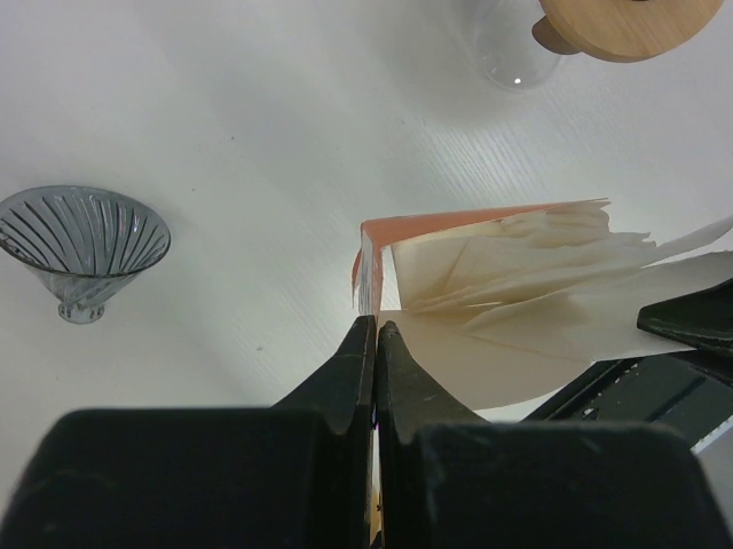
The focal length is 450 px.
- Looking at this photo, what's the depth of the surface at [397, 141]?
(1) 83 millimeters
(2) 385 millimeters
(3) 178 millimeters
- 2
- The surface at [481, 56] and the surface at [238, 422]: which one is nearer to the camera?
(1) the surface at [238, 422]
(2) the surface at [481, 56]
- 1
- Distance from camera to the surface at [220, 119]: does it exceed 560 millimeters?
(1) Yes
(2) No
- 2
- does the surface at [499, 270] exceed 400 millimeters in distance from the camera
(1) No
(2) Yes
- 1
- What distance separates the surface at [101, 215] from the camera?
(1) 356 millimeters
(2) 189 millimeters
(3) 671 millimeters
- 1
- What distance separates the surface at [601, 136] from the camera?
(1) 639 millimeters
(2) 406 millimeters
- 2
